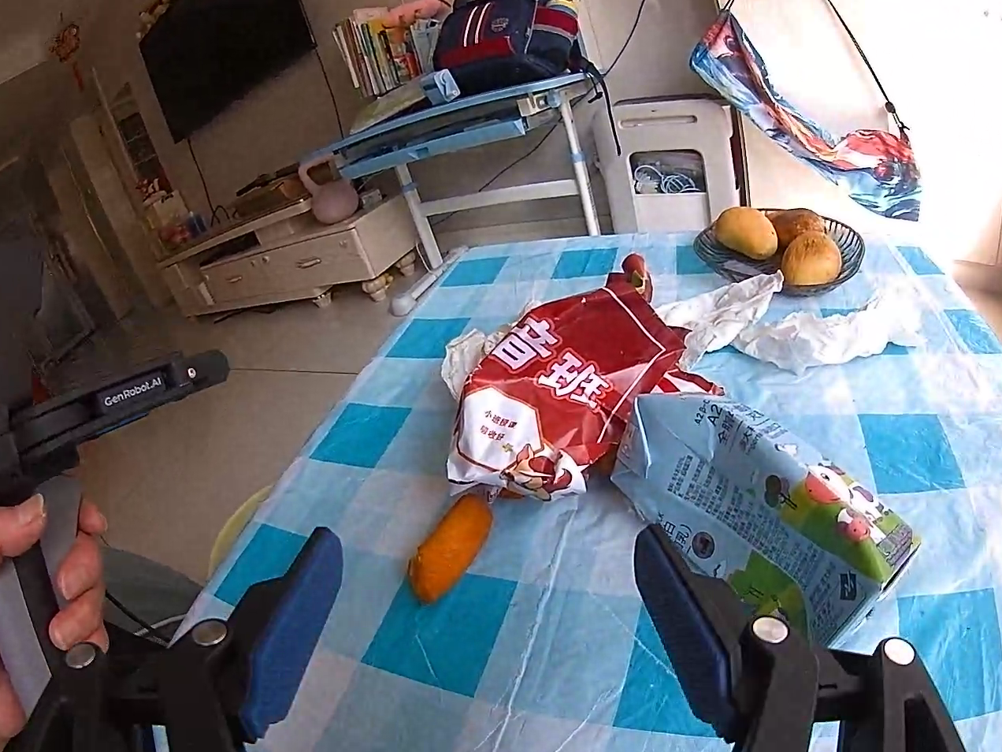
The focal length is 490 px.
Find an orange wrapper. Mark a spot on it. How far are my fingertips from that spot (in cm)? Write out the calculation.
Where the fingertips would meet: at (491, 545), depth ≈ 12.9 cm
Orange wrapper: at (450, 548), depth ≈ 20.3 cm
Ahead = object depth - fingertip depth = 20.3 - 12.9 = 7.4 cm
Right of the fingertips ≈ -1.7 cm
Down from the fingertips ≈ 2.2 cm
Distance = √(ahead² + right² + down²) = √(7.4² + (-1.7)² + 2.2²) = 7.9 cm
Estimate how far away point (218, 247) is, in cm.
200.3
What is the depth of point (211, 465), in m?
1.168
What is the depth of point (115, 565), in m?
0.573
